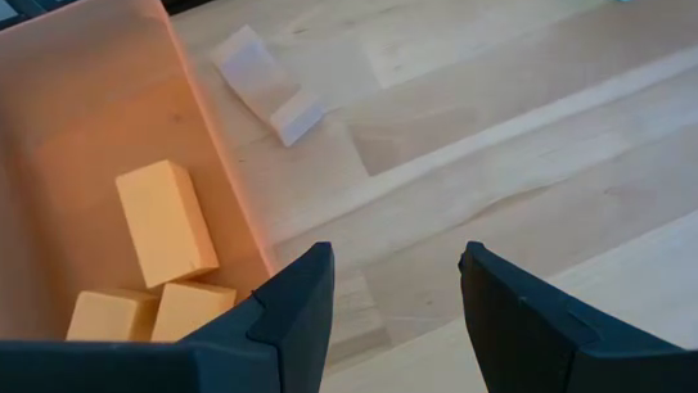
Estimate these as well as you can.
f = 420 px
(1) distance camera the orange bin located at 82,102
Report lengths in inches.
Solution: around 10.1 in
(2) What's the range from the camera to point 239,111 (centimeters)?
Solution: around 25.9 cm
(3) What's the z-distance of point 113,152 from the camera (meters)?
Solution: around 0.253 m
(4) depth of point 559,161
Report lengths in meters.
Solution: around 0.251 m
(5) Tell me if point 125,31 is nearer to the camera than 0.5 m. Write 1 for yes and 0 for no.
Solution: 1
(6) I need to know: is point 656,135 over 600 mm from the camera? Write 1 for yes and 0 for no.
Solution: 0
